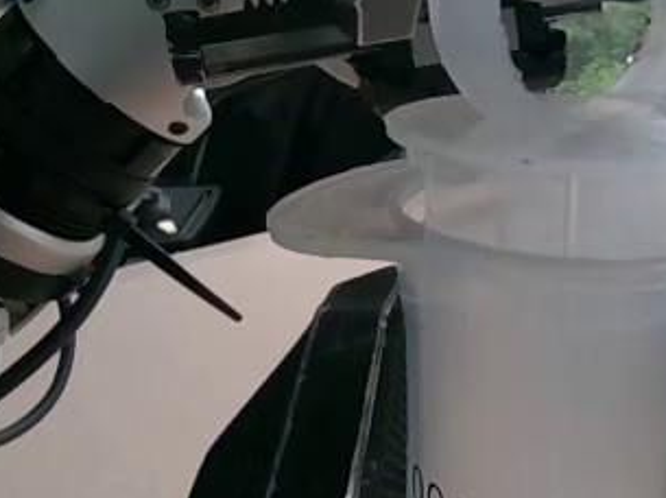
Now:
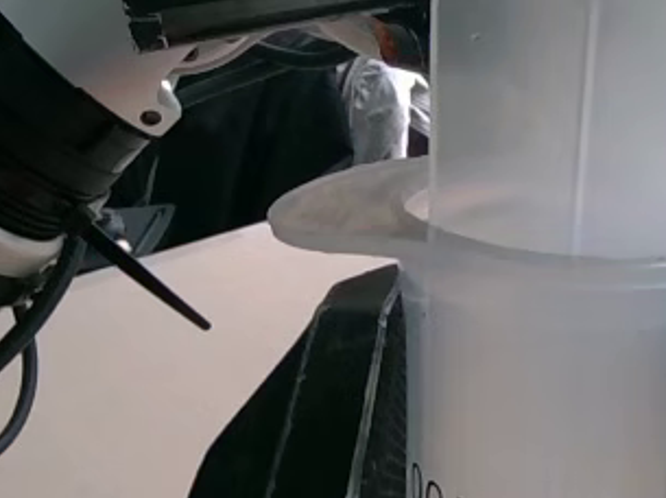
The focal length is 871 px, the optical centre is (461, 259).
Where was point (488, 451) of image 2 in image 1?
moved
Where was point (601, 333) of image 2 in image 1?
moved
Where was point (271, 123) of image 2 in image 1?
[319, 114]
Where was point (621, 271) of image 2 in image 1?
moved
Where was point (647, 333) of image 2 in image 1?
moved
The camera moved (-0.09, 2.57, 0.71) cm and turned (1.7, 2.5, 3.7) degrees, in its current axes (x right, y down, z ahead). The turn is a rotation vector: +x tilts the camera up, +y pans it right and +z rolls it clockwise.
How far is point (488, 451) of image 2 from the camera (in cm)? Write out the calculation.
Match in image 1: it moved, so can't triangulate
Depth ~ 8.5 cm
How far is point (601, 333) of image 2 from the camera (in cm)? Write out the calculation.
Match in image 1: it moved, so can't triangulate
Depth ~ 7.8 cm
